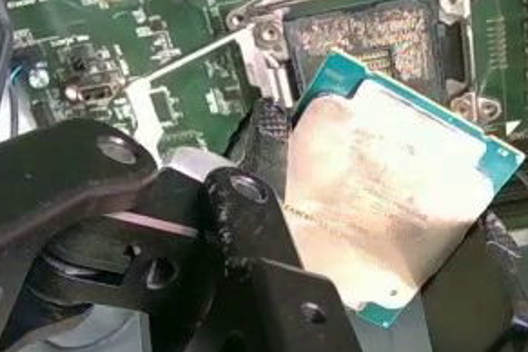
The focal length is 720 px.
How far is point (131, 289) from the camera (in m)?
0.105
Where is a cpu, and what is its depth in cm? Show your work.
Location: (391, 200)
Endpoints: (289, 146), (456, 242)
Span in the image = sqrt((456 - 289)^2 + (242 - 146)^2) = 193 px
Physical span: about 4.0 cm
Depth = focal length * physical span / span in the image = 720 * 4.0 / 193 = 14.9 cm
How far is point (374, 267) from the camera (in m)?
0.154
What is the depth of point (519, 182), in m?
0.318
